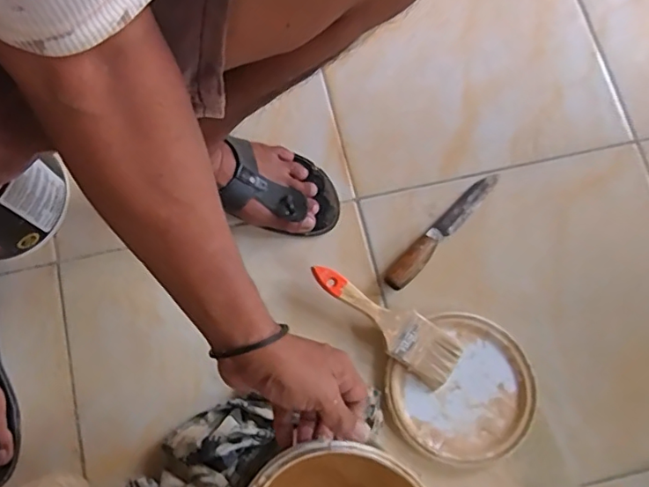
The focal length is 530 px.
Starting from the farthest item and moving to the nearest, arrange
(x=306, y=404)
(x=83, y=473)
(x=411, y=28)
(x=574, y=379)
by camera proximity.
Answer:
(x=411, y=28) > (x=574, y=379) > (x=83, y=473) > (x=306, y=404)

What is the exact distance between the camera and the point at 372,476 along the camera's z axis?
21.84 inches

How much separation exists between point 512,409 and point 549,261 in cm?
19.9

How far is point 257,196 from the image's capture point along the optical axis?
0.654 metres

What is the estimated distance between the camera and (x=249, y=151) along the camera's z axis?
0.672m

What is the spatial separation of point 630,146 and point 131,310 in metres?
0.716

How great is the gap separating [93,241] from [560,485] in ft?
2.127

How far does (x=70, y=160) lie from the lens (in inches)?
13.26

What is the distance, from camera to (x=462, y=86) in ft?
2.567

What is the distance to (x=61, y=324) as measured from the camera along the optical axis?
0.654 metres

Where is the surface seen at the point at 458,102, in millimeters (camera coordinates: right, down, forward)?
(188, -201, 775)

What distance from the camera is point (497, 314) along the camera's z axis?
694mm

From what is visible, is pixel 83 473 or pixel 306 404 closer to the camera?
pixel 306 404

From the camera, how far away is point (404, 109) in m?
0.758

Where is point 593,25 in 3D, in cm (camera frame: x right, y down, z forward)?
(39.4, -32.1, 82.0)

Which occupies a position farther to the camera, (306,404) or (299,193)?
(299,193)

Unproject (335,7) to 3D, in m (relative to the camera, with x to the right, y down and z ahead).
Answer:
(0.006, -0.141, 0.319)

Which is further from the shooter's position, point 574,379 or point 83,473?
point 574,379

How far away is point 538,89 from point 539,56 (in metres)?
0.056

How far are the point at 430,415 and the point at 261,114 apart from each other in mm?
448

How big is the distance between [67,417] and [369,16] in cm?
56.6

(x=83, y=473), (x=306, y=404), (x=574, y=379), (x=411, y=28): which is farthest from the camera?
(x=411, y=28)

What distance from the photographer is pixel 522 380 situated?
673 millimetres
